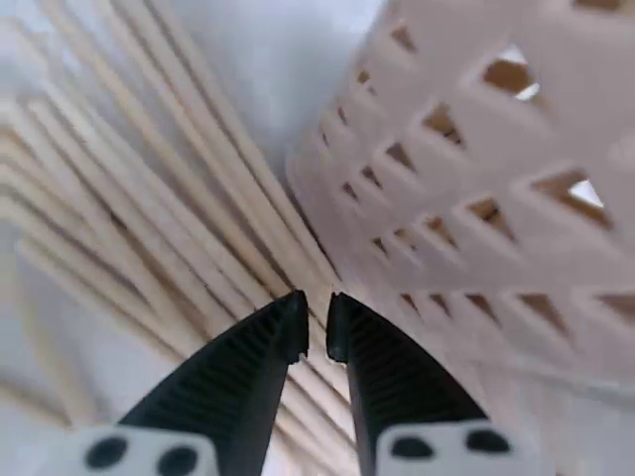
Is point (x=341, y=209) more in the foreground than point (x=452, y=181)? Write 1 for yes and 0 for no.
0
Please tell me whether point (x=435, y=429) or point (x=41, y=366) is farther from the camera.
point (x=41, y=366)
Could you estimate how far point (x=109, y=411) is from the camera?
13.6cm
